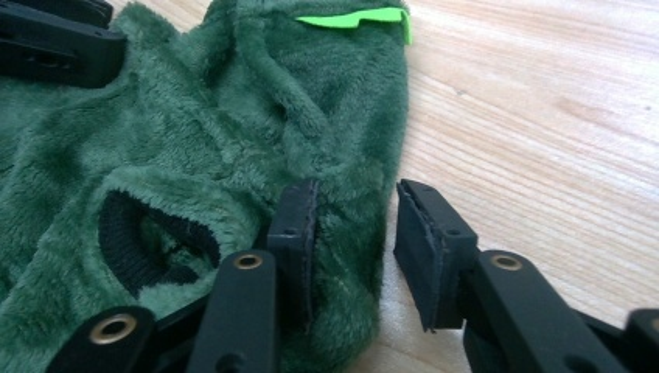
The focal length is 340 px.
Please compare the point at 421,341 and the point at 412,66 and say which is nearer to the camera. the point at 421,341
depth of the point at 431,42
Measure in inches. 5.7 inches
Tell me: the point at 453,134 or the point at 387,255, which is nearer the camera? the point at 387,255
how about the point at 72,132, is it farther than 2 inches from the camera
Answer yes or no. yes
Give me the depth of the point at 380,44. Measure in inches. 4.1 inches
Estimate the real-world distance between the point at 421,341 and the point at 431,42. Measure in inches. 4.7 inches
